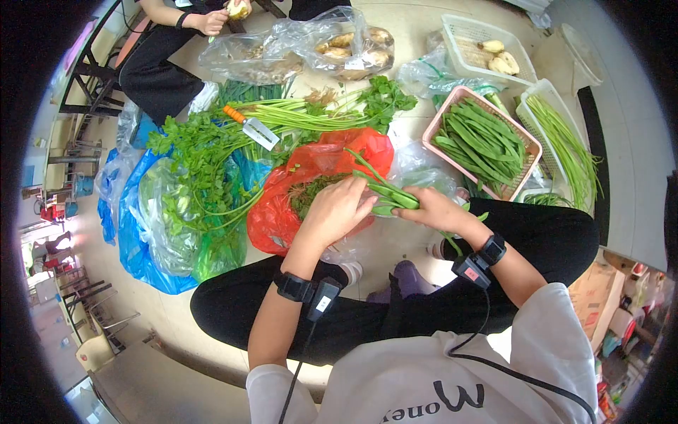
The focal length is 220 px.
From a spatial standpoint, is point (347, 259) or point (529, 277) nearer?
point (529, 277)

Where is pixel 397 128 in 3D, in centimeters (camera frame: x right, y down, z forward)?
(14.6, -30.3, 62.9)

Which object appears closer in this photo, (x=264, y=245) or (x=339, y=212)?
(x=339, y=212)

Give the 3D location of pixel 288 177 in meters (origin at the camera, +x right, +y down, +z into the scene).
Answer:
(-0.176, -0.133, 0.589)

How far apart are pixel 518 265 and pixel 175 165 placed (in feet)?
2.62

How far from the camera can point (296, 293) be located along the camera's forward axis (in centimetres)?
29.2

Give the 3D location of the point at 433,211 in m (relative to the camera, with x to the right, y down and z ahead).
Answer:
(0.128, -0.022, 0.320)

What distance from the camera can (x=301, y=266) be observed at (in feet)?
0.99

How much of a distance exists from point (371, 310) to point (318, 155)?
1.257 ft

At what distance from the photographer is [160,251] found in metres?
0.48

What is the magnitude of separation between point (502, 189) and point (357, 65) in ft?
1.86

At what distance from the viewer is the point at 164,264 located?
0.50m

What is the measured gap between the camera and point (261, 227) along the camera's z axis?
2.022 feet

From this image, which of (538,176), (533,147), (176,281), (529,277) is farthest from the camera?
(176,281)

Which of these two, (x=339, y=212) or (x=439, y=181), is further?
(x=439, y=181)

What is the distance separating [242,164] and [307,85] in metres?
0.36

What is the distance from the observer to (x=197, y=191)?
522 millimetres

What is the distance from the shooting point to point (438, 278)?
0.70m

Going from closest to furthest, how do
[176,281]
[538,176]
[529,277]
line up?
[529,277] < [538,176] < [176,281]

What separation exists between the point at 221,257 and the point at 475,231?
634 mm

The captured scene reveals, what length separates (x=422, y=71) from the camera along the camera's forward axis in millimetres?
543

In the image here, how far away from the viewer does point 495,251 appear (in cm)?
27.5

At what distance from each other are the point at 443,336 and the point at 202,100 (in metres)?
1.06
